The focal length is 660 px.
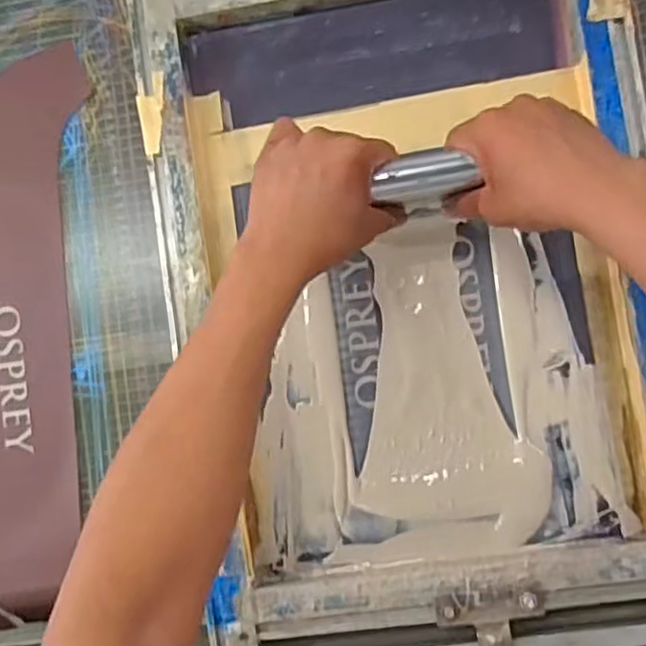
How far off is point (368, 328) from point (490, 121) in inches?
7.65

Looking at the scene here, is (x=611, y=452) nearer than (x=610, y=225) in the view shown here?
No

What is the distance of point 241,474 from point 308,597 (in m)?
0.190

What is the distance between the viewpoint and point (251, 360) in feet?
1.201

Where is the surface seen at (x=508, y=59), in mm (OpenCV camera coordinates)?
(149, -211, 533)

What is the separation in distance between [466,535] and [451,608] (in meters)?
0.056

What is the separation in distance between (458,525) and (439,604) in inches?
2.37

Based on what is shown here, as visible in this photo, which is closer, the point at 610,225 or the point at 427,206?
the point at 610,225

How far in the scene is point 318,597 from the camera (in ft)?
1.625

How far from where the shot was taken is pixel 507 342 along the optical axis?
0.518 m

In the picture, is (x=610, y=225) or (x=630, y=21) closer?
(x=610, y=225)

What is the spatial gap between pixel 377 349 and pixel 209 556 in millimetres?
243

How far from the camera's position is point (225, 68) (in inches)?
22.12

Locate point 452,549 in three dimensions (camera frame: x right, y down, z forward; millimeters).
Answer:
(101, 177, 502)

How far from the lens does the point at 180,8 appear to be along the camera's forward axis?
0.545 m

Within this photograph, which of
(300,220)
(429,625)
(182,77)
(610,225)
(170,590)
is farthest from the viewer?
(182,77)

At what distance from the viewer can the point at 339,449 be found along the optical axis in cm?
52.6

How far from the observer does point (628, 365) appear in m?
0.506

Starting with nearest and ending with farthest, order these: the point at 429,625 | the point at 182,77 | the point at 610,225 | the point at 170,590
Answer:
the point at 170,590 → the point at 610,225 → the point at 429,625 → the point at 182,77

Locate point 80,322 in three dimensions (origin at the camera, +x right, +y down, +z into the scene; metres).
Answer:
(-0.204, 0.000, 0.562)

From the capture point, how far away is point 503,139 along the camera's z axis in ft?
1.275

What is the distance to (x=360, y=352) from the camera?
0.533 meters

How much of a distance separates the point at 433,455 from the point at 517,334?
0.384ft
